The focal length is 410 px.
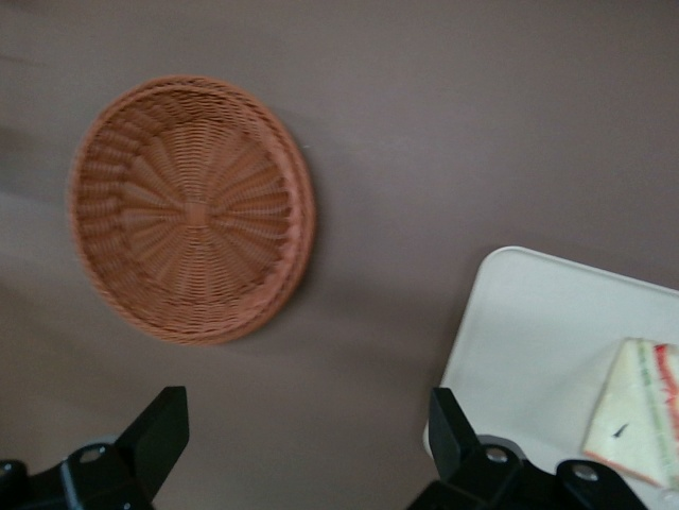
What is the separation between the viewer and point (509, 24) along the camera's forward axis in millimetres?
424

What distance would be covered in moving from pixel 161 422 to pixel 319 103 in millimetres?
407

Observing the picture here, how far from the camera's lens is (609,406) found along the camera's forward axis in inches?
17.51

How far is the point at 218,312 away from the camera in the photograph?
1.592 ft

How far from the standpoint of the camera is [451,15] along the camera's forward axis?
0.43 meters

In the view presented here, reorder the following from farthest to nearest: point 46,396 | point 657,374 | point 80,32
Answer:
point 46,396
point 80,32
point 657,374

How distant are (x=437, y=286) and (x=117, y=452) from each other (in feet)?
1.29

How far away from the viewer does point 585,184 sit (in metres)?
0.43

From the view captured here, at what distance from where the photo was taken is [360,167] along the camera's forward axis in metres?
0.46

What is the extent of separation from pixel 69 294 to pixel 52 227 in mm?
91

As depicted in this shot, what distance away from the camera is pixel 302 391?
0.51 metres

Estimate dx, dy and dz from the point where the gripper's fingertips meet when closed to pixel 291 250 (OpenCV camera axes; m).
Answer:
(-0.043, -0.064, 0.283)

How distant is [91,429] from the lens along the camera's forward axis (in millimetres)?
566

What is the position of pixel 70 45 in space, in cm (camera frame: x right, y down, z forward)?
(-33.7, -26.7, 50.8)

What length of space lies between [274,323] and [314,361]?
0.222 ft

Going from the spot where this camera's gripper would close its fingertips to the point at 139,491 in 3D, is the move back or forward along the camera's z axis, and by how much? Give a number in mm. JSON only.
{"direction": "back", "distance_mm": 78}

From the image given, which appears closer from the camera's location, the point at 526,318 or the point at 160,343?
the point at 526,318

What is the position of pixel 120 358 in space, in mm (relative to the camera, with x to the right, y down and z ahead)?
(-296, 130, 546)

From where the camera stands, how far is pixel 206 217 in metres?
0.49

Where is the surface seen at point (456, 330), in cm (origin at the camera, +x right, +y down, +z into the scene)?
(13.0, 8.0, 46.8)

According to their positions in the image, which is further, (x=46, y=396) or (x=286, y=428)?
(x=46, y=396)

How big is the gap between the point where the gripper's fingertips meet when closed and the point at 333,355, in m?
0.34

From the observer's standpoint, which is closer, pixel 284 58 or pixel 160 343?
pixel 284 58

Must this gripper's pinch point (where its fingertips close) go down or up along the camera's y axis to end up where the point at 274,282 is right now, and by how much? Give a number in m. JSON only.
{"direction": "up", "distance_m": 0.028}

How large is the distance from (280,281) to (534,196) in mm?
287

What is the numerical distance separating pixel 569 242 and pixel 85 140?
54.0 centimetres

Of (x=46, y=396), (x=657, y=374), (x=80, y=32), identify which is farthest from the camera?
(x=46, y=396)
